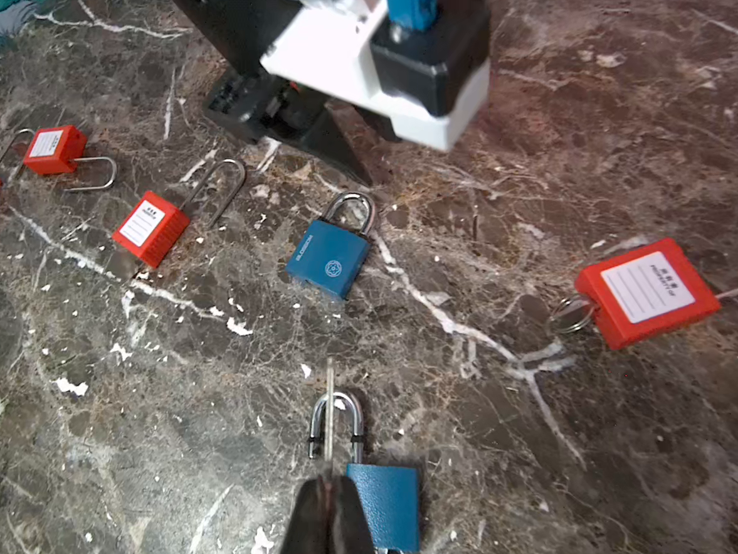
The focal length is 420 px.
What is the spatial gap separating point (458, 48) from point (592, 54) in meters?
0.224

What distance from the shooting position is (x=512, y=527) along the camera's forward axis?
0.711 ft

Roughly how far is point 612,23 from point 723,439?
0.836 feet

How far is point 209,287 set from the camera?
0.298 m

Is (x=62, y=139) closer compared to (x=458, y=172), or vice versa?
(x=458, y=172)

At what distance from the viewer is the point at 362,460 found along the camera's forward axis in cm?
23.4

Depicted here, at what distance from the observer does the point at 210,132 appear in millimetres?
356

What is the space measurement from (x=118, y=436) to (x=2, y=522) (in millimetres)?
95

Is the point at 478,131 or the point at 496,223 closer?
the point at 496,223

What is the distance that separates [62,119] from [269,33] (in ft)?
1.199

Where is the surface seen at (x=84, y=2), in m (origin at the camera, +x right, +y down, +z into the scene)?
(-0.363, -0.328, 0.488)

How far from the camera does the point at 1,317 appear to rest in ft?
1.074

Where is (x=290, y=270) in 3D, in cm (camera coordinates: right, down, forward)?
(-5.2, -0.4, 27.3)

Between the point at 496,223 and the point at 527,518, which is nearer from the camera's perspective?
the point at 527,518

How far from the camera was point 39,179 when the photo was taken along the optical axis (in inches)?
15.05

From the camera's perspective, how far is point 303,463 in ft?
0.799

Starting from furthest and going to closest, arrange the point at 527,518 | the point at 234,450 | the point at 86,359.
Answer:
the point at 86,359, the point at 234,450, the point at 527,518

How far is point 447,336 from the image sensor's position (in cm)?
25.5

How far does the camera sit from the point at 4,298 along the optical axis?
1.099 ft

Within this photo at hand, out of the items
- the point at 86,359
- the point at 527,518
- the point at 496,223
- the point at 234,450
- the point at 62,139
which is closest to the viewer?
the point at 527,518

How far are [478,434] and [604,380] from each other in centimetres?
6.8

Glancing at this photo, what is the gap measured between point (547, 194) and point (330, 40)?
17.2 cm

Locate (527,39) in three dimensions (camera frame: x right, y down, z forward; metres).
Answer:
(0.115, -0.165, 0.321)
